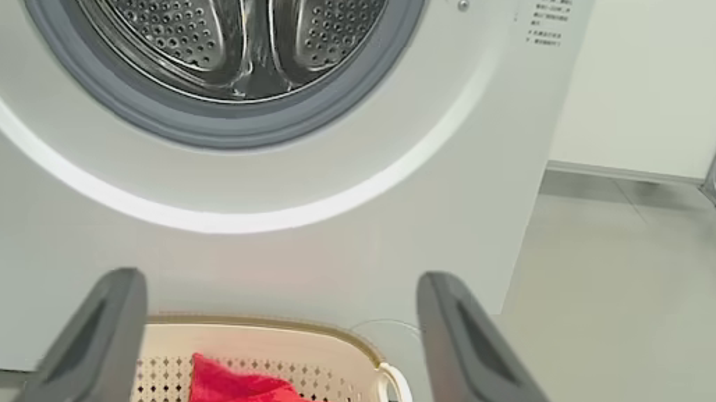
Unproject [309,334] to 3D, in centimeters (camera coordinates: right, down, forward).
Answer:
(-4.6, 13.0, 65.0)

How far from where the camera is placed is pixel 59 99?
568mm

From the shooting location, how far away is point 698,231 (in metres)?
1.30

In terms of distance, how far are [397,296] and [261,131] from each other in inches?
8.55

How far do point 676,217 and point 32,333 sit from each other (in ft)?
3.81

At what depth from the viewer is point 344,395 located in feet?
2.13

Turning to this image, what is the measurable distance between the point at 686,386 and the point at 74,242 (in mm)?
765

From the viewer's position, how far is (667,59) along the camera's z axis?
1.27 metres

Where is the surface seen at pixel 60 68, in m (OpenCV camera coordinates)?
(-0.252, -0.113, 0.557)

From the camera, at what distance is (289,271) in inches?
25.89

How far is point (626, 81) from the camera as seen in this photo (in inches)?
50.45

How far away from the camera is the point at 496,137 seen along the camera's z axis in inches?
23.60

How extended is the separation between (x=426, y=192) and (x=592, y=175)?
87.1 centimetres

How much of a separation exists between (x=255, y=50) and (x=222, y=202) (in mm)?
139

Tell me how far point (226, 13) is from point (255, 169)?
0.460ft

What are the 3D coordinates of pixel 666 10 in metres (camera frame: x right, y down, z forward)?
(0.528, -0.328, 1.221)

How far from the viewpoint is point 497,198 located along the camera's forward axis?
0.63 metres

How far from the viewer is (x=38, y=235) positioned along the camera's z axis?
61.4 centimetres
